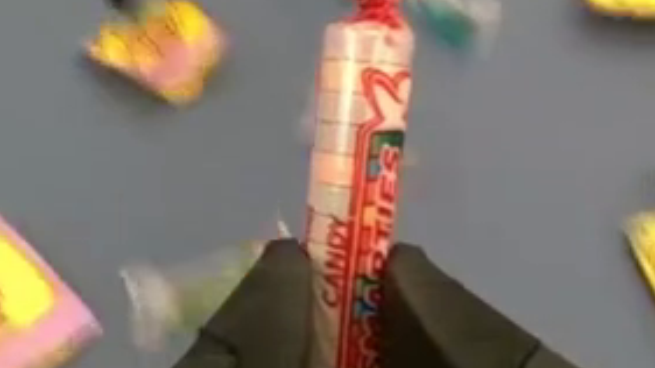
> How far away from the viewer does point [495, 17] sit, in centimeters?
Roughly 45.1 centimeters
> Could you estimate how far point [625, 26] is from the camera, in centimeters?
Roughly 45.9 centimeters
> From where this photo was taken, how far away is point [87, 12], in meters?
Roughly 0.451 meters
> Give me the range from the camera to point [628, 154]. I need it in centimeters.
Roughly 39.1 centimeters
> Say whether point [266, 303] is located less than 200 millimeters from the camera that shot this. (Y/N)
Y
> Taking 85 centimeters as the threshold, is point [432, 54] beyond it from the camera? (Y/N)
N
